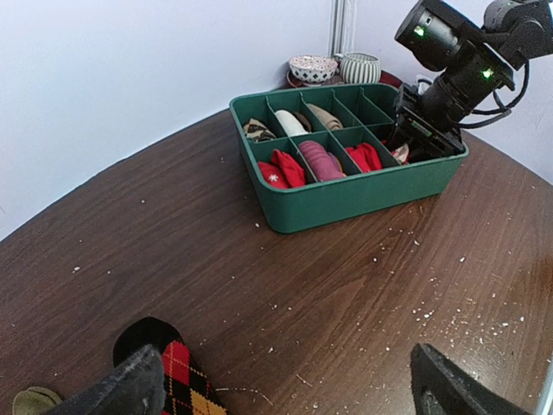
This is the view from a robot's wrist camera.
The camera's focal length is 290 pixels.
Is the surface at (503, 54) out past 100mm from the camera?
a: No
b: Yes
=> b
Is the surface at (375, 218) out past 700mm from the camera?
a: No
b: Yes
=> a
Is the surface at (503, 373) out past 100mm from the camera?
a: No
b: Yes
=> b
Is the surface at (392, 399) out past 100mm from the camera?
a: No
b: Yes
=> b
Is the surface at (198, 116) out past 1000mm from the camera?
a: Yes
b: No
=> b
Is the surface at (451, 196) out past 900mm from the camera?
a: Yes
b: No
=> b
